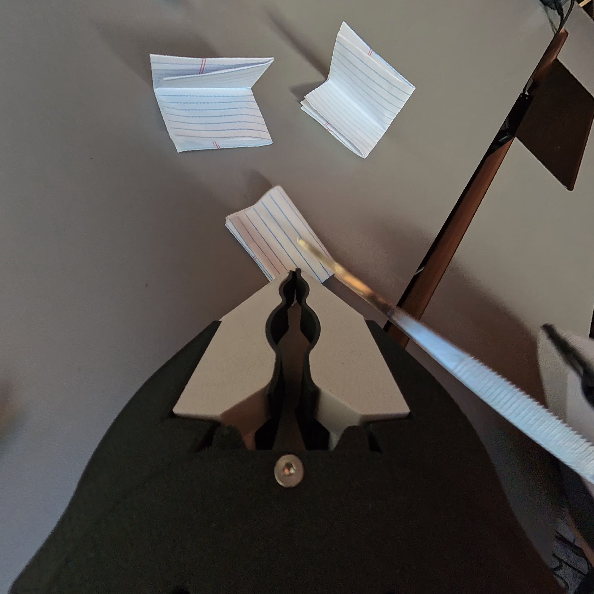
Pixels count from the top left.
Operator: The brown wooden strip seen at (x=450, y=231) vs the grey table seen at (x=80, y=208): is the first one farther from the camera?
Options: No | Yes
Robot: Yes
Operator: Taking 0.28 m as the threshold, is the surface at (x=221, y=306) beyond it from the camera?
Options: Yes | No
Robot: No
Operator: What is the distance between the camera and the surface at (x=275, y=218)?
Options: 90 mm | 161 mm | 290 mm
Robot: 161 mm
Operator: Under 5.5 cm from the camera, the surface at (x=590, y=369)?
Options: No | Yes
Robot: No
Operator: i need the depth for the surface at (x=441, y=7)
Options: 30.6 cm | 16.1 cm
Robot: 30.6 cm
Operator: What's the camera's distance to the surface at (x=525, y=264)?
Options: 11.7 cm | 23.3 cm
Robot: 23.3 cm
